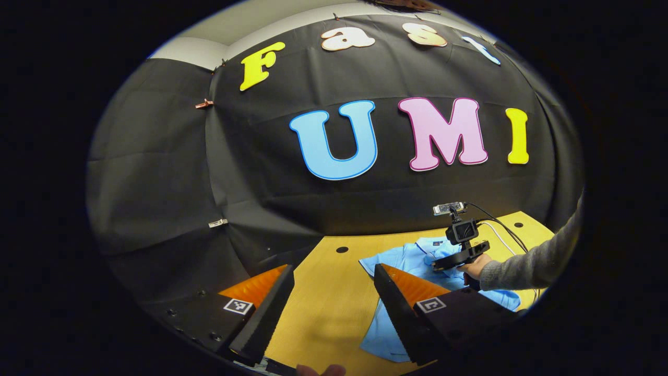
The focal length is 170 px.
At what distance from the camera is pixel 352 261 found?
60.0cm

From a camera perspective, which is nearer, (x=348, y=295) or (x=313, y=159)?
(x=348, y=295)

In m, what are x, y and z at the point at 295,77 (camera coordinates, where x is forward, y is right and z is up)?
(0.568, -0.168, 0.573)

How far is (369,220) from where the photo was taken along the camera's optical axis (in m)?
0.745

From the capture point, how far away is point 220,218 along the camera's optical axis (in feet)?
2.082

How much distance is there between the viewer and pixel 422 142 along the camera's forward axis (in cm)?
53.8

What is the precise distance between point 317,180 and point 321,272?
0.416 m

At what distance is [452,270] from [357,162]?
54.7 cm

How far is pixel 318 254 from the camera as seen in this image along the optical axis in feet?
2.282

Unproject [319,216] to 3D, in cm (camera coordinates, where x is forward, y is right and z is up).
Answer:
(77.7, -6.5, -14.0)

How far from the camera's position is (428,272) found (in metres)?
0.419

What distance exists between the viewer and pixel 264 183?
2.486 feet

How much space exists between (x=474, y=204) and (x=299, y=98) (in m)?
0.939

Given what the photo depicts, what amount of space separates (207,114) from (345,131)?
72.9 centimetres

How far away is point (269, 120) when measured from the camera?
0.657m

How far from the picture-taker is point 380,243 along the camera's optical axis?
0.706m

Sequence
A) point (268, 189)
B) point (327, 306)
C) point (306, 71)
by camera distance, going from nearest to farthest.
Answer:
1. point (327, 306)
2. point (306, 71)
3. point (268, 189)

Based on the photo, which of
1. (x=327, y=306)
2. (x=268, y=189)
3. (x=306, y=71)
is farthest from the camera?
(x=268, y=189)

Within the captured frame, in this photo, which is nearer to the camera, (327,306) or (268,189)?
(327,306)

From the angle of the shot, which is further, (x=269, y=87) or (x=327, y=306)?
(x=269, y=87)

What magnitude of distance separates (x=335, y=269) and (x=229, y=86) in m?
1.156

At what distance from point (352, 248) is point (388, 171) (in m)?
0.406

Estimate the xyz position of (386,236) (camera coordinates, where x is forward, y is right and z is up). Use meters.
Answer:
(0.752, 0.262, -0.250)
